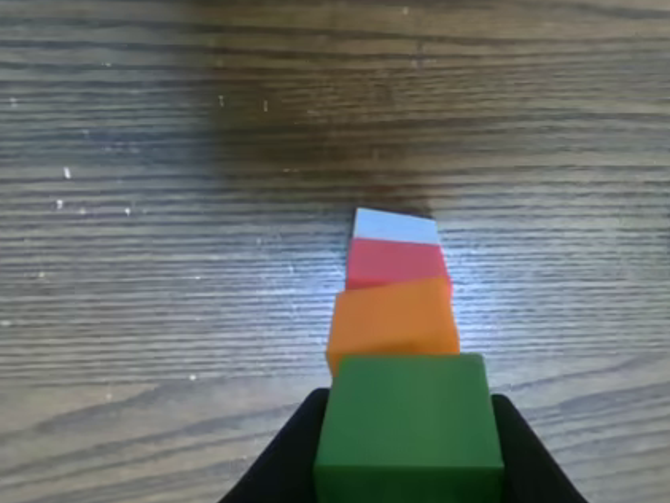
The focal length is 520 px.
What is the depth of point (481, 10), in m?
0.149
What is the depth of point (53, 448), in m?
0.201
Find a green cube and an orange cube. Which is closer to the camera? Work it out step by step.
Green cube: pixel (406, 465), depth: about 7.0 cm
Orange cube: pixel (393, 319), depth: about 10.9 cm
Comparison: 7.0 < 10.9
Answer: green cube
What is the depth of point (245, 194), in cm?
16.6
